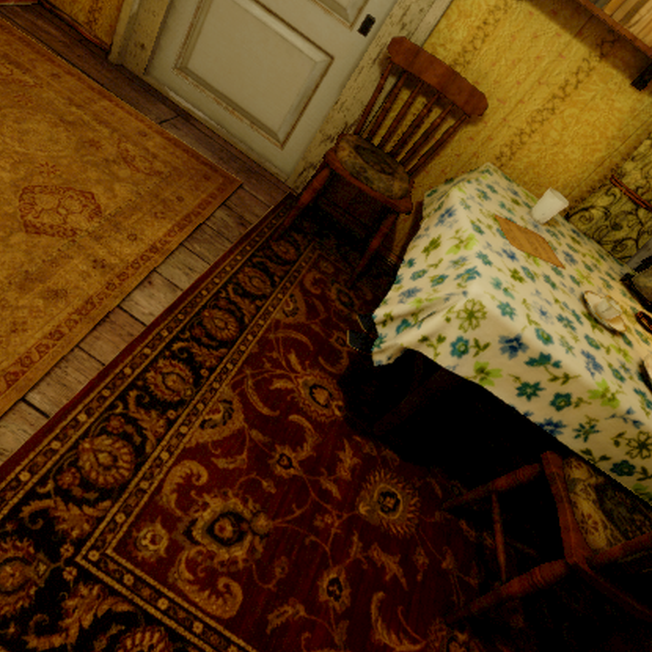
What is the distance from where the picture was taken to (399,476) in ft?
6.85

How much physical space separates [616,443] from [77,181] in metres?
2.28

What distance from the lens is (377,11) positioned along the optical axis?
2.40 m

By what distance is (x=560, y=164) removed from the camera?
8.28ft

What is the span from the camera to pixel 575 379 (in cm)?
157

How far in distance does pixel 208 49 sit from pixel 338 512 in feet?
8.33

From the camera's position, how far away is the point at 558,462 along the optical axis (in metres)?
1.72

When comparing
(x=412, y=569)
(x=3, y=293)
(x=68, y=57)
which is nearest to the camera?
(x=3, y=293)

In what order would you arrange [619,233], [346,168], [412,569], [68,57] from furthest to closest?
[68,57] → [619,233] → [346,168] → [412,569]

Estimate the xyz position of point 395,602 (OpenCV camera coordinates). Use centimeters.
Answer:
(22, 89, 175)

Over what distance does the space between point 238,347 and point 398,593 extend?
1026 millimetres

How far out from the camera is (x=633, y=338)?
1931 millimetres

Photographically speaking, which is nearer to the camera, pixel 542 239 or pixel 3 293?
pixel 3 293

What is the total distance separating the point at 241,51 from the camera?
107 inches

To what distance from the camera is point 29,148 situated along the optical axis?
6.83ft

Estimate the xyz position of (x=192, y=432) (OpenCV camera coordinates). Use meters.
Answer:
(-0.45, 0.35, 1.72)

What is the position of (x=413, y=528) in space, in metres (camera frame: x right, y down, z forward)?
(0.33, 0.74, 1.97)

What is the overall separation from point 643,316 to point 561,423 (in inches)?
32.5

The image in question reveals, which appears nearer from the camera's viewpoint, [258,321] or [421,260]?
[421,260]

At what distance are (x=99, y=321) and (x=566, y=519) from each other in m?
1.65

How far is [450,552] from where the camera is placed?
200cm

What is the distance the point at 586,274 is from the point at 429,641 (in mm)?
1506

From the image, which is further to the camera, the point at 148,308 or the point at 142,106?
the point at 142,106
